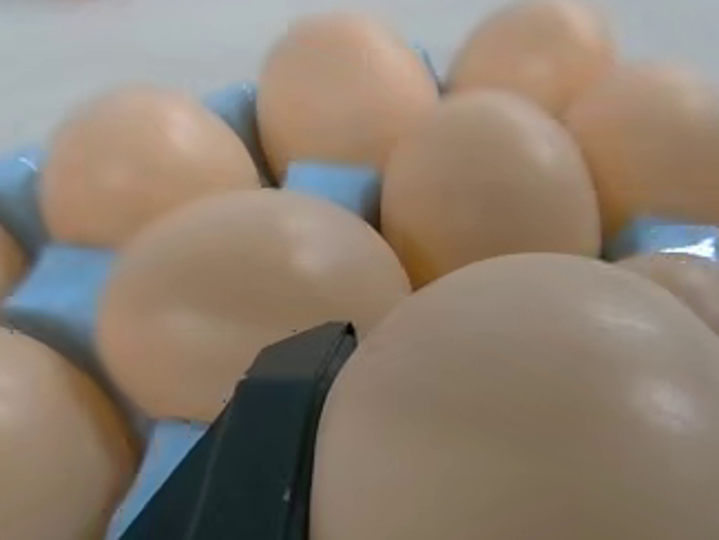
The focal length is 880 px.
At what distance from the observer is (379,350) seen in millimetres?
72

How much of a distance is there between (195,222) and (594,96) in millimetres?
84

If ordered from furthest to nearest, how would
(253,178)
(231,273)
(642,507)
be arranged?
(253,178), (231,273), (642,507)

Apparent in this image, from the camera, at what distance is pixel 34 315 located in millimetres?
127

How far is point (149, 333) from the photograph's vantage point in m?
0.12

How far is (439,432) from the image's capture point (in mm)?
62

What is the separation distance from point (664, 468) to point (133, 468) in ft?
0.27

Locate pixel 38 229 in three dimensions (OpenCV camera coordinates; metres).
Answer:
(-0.054, -0.007, 0.154)

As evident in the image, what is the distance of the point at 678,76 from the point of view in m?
0.16

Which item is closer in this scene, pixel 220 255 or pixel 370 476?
pixel 370 476

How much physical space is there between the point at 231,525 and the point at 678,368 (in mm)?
36

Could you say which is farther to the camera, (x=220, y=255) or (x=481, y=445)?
(x=220, y=255)

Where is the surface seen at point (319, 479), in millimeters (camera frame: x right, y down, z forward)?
(-3, 16, 66)

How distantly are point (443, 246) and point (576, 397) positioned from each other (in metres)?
0.07

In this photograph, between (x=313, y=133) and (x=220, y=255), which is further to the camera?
(x=313, y=133)

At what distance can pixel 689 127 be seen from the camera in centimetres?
15.3

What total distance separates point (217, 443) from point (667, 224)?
104 millimetres

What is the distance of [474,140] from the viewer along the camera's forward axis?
139 millimetres

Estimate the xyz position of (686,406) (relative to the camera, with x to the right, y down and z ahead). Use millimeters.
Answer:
(24, 10, 63)

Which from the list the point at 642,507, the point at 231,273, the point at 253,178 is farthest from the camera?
the point at 253,178

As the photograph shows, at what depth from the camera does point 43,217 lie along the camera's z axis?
0.495ft

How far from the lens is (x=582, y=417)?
61 millimetres

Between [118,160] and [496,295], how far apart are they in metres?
0.09
